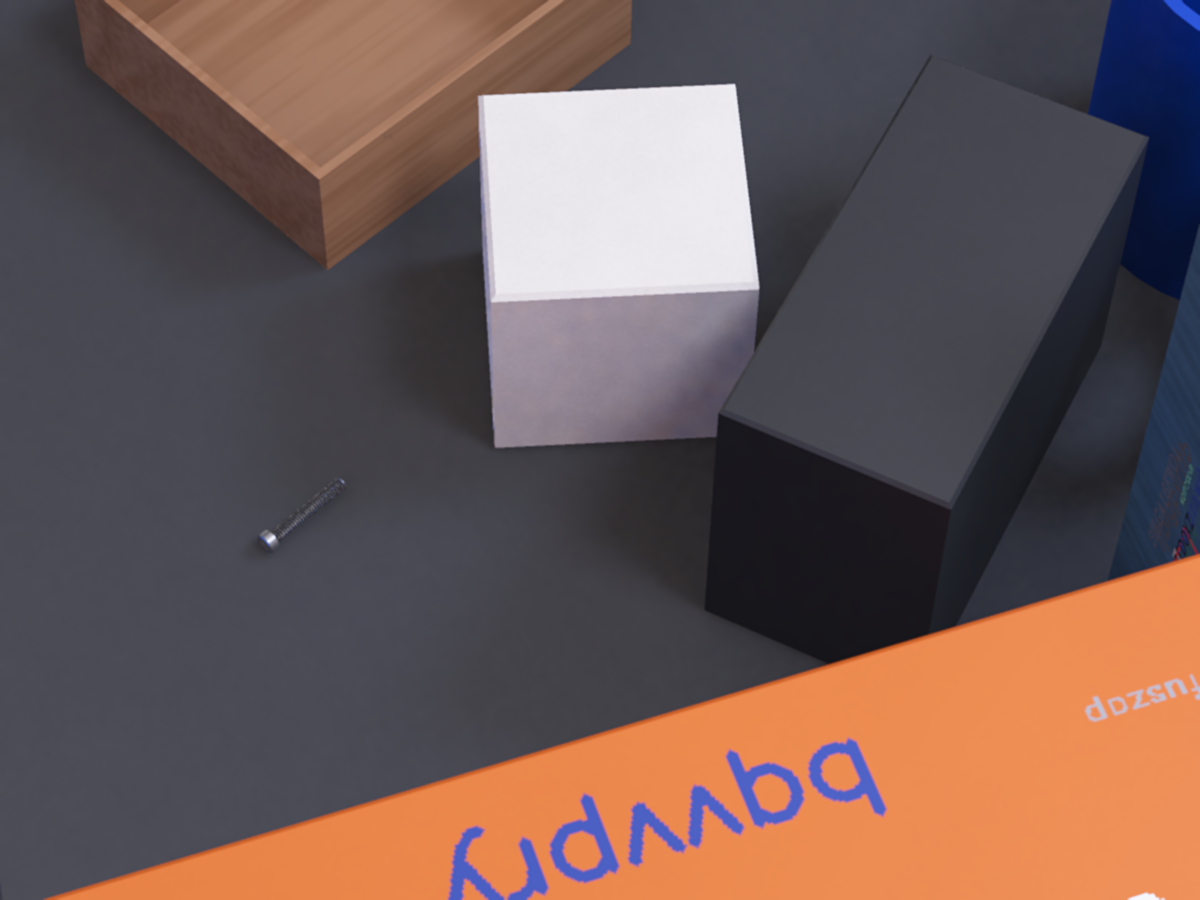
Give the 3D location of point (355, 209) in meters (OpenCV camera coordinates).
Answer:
(-0.053, -0.052, 0.716)

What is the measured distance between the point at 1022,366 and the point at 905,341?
2.2 cm

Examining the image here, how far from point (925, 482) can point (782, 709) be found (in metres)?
0.288

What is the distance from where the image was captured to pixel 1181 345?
0.571 meters

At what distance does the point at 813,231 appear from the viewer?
2.397ft

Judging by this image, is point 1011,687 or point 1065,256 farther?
point 1065,256

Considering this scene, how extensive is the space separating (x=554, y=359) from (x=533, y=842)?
0.361 m

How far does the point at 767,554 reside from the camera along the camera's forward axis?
64.6 centimetres

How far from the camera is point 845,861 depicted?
1.029ft

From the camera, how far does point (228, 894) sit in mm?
311

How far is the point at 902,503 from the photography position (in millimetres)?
611

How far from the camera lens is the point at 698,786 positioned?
31.8 cm

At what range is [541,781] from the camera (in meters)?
0.318

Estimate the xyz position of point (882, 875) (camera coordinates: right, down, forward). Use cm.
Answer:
(2.7, 4.0, 31.3)

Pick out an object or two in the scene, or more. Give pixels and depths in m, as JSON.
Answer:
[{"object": "box", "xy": [918, 368], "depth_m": 0.622}]

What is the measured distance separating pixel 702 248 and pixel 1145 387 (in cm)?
11.0

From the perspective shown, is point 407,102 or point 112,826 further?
point 407,102
